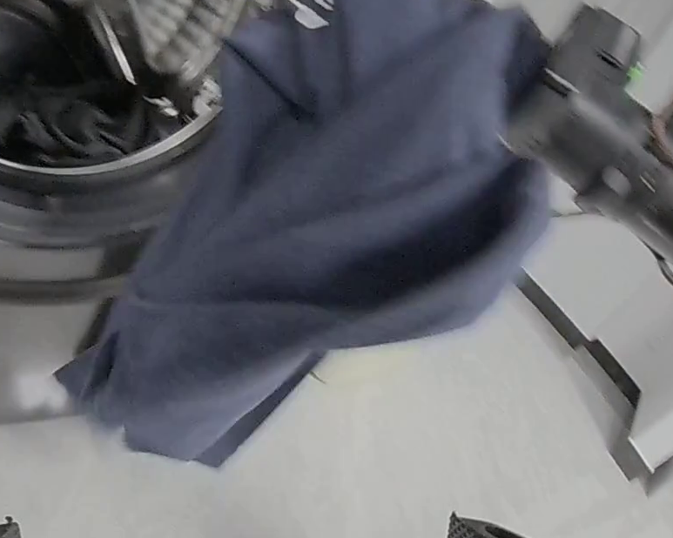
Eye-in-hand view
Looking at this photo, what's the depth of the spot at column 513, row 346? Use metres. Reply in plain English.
Around 1.751 metres.

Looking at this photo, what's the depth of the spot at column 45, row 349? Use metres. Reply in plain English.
Around 0.376 metres.

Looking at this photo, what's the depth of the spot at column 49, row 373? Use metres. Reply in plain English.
Around 0.404 metres.

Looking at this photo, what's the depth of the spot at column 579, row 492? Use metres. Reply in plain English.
Around 1.225 metres.

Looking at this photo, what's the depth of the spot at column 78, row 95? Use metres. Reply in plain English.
Around 0.403 metres.

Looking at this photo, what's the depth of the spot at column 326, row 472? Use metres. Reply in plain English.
Around 0.709 metres.

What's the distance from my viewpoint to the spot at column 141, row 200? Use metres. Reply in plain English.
The spot at column 141, row 200 sits about 0.351 metres away.

